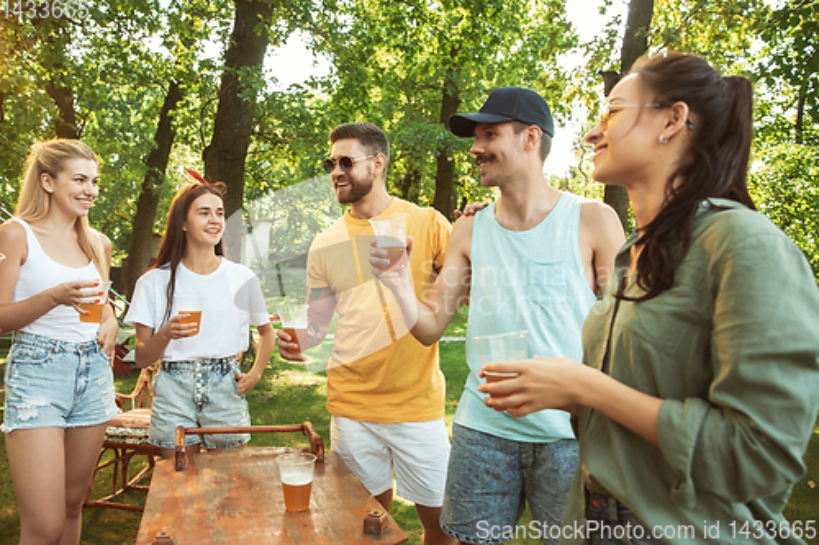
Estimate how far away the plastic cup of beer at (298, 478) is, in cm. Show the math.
Opposite edges: (296, 452), (296, 511)
True size ≈ 24.0 cm
Size in pixels = 511 - 452 = 59 px
Focal length ≈ 560 px
Distance = focal length × true size / size in pixels = 560 × 24.0 / 59 = 227.8 cm
